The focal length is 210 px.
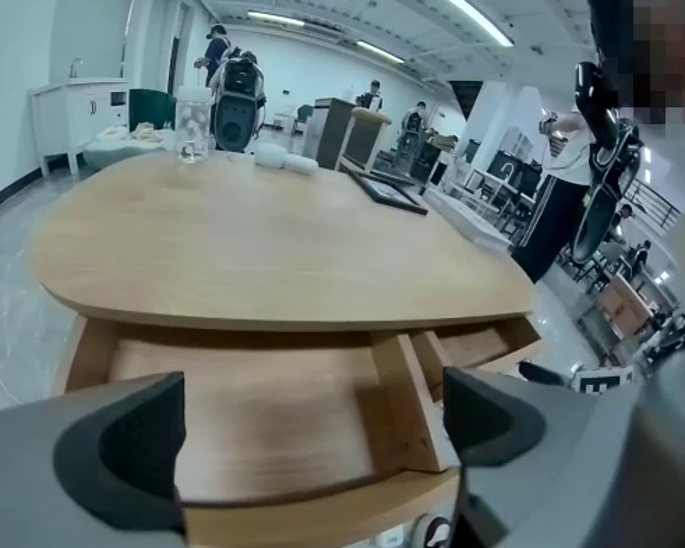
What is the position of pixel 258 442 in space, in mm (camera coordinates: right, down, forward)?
(-75, 162, 160)

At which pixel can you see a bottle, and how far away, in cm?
[196, 126], 28.4 cm

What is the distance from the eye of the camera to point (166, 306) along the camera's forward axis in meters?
0.12

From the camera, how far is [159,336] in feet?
0.60

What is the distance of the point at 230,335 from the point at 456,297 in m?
0.28

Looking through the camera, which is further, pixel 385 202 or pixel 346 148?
pixel 346 148

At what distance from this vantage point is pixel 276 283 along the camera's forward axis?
0.17 metres

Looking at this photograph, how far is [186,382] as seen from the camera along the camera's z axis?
167mm

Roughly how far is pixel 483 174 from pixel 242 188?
4097 millimetres

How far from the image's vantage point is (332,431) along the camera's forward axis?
192 millimetres

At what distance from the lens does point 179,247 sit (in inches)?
6.33

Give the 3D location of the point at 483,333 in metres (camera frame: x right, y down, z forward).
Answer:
(0.301, 0.126, 0.405)

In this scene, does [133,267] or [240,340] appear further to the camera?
[240,340]

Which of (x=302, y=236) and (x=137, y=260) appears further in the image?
(x=302, y=236)

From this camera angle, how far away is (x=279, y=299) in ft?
0.53

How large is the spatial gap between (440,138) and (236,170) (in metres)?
5.46

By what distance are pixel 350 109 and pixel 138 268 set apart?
5.811ft

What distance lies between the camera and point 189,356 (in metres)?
0.18
